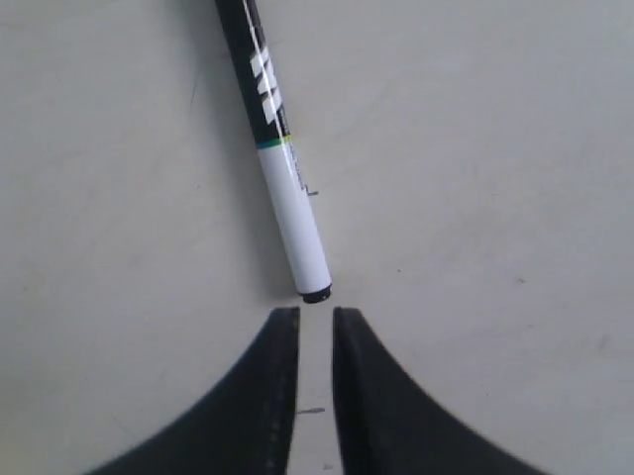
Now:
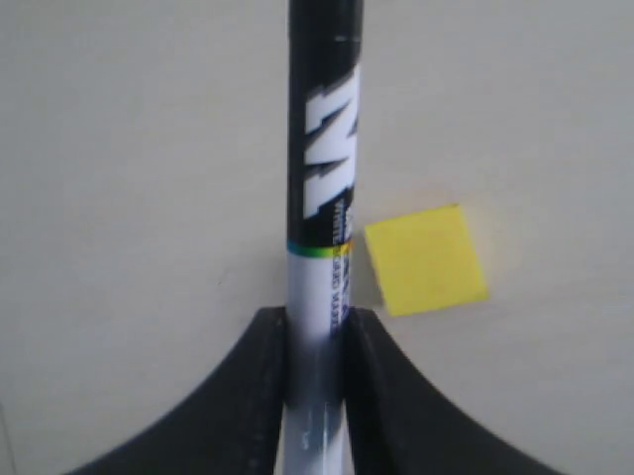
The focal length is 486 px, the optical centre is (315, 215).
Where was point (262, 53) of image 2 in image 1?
out of view
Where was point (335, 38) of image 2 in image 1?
moved
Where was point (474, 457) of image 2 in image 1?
on the gripper
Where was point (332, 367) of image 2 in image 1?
moved
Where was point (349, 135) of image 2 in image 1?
moved
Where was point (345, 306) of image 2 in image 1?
moved
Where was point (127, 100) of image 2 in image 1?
out of view
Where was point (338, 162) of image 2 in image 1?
moved
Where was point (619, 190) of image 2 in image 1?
[111, 409]
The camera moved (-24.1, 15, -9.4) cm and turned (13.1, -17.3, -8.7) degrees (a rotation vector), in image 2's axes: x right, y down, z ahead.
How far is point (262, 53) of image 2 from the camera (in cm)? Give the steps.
In image 1: out of view, so can't triangulate
Depth by eye ≈ 39.5 cm
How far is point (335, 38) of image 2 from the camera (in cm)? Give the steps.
In image 1: it moved, so can't triangulate
Depth by eye ≈ 8.2 cm
